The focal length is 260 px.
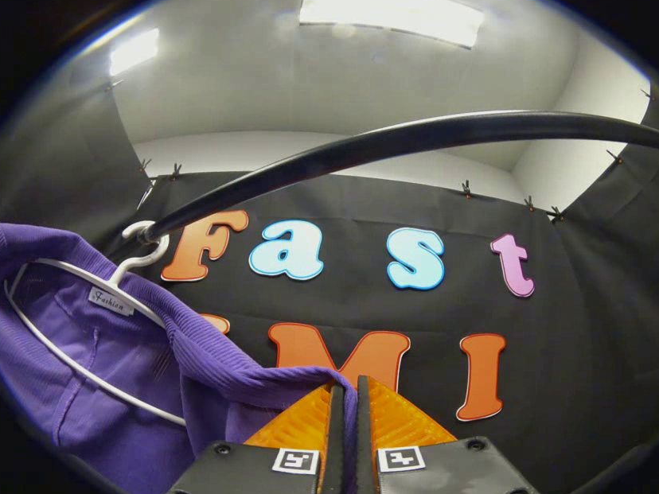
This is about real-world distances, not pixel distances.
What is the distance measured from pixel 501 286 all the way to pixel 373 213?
554mm

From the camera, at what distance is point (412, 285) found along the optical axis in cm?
73.4

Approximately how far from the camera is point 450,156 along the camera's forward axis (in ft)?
7.230

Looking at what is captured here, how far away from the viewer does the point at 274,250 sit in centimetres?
81.7

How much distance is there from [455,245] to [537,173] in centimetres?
191.8

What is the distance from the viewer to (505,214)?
0.968 meters

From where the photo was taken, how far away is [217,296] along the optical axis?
707 mm

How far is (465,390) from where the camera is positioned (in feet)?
1.724

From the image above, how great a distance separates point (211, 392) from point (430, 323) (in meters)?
0.648

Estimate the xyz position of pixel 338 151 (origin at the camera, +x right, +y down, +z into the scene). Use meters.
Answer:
(0.004, -0.057, 0.126)

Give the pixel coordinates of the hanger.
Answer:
(53, 347)

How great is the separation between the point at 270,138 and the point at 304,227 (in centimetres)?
166.4

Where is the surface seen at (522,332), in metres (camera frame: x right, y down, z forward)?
(0.631, 0.304, 0.617)

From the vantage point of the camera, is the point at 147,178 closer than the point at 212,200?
No

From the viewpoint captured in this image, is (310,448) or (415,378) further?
(415,378)

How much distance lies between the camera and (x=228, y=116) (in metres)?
2.002

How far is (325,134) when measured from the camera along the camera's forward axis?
2.129 meters

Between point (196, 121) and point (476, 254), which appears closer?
point (476, 254)
